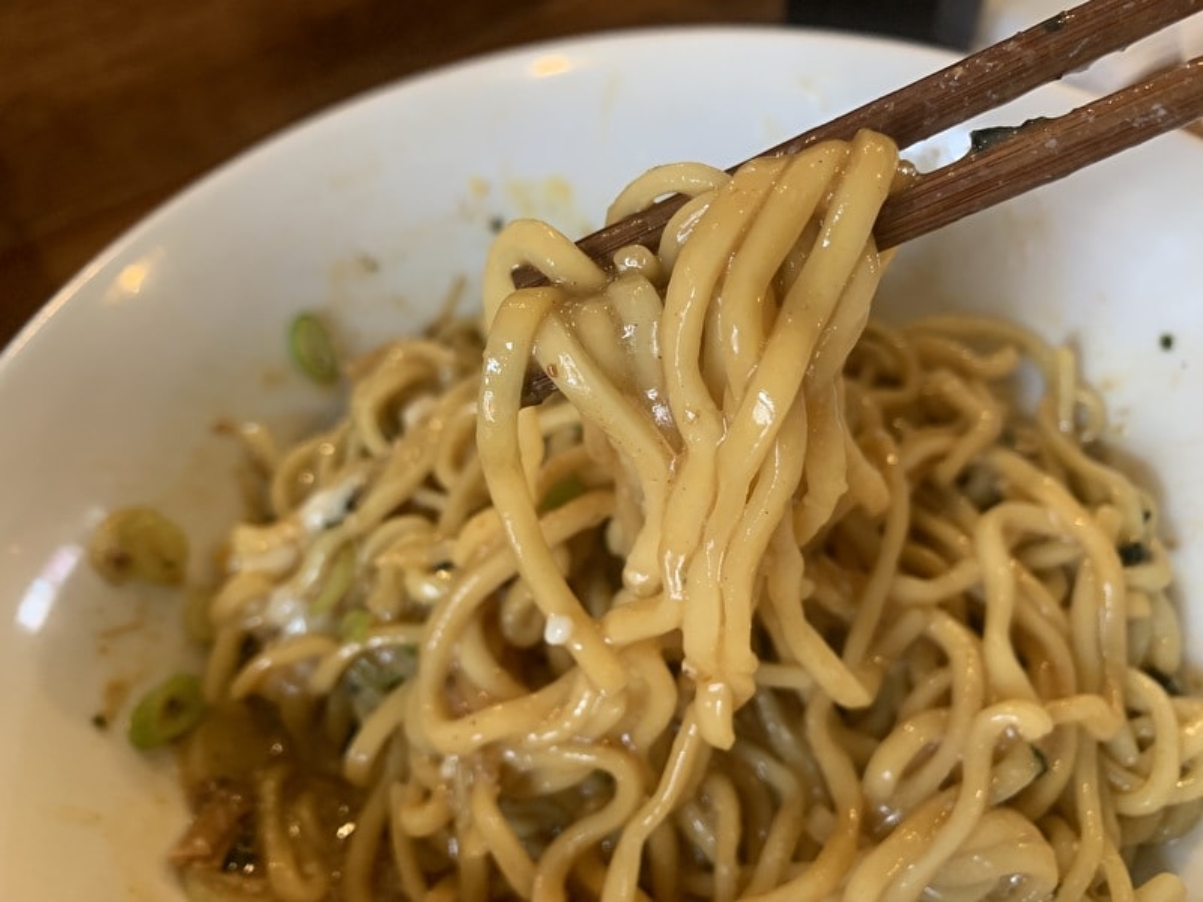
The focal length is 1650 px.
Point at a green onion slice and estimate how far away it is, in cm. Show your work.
Location: (139, 547)
Opposite edges: (92, 540), (187, 553)
Apparent span = sqrt((187 - 92)^2 + (553 - 540)^2) = 96 px
Real span ≈ 1.3 cm
Depth = focal length * real span / apparent span = 1650 * 1.3 / 96 = 22.3 cm
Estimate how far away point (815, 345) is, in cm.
17.4
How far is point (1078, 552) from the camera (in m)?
0.21
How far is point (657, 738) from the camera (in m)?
0.20
